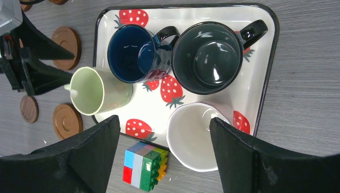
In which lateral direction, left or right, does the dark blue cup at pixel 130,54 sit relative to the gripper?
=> left
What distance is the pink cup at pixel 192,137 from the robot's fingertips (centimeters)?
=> 10.9 centimeters
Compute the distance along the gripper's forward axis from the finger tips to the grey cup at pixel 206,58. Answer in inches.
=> 6.2 inches
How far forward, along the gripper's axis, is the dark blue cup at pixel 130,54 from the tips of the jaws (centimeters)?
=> 18.6 centimeters
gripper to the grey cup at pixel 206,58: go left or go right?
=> right
